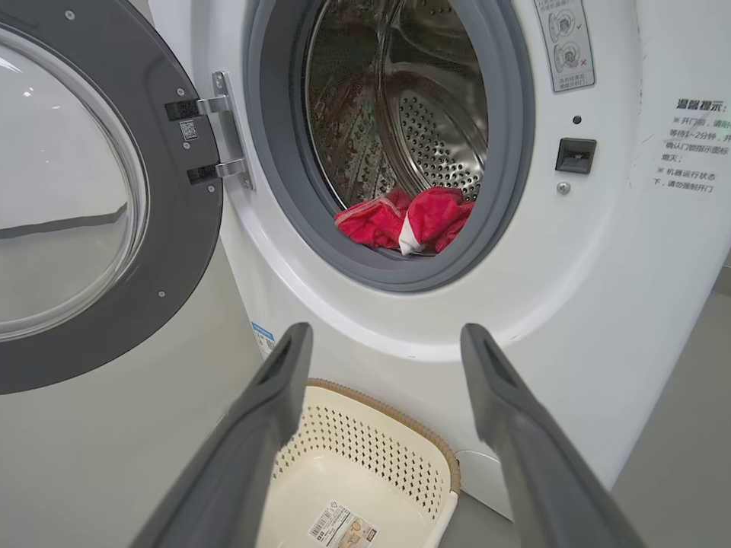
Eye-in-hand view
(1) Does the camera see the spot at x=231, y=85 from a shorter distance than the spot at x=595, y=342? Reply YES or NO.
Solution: NO
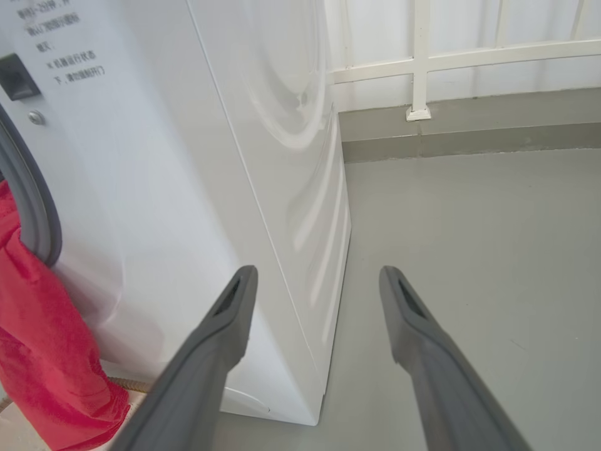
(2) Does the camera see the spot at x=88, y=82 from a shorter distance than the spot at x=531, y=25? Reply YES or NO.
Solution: YES
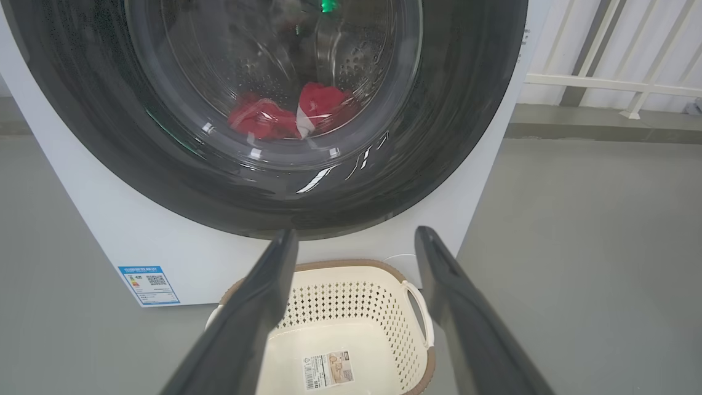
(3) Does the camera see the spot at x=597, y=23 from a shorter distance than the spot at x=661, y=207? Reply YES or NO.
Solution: NO
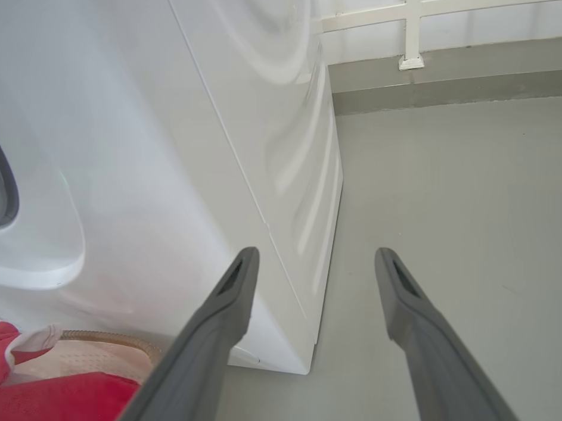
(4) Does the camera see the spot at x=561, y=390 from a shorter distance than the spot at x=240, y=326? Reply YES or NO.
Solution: NO
